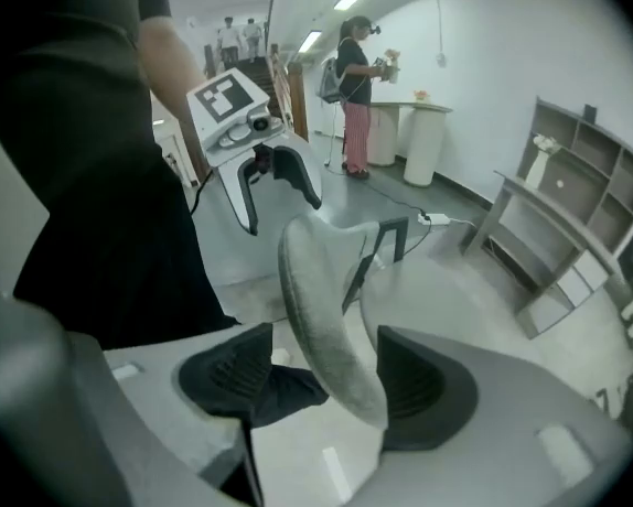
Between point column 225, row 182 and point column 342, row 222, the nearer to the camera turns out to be point column 225, row 182.
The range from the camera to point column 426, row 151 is 1.200 meters.
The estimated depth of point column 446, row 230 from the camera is 0.985 meters.
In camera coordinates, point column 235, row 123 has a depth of 0.148 meters.
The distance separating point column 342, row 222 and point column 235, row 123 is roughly 1.021 meters.
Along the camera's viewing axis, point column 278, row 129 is 0.177 meters out.
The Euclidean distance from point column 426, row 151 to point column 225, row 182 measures 1.738 meters.
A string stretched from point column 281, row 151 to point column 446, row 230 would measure 1.247 meters.
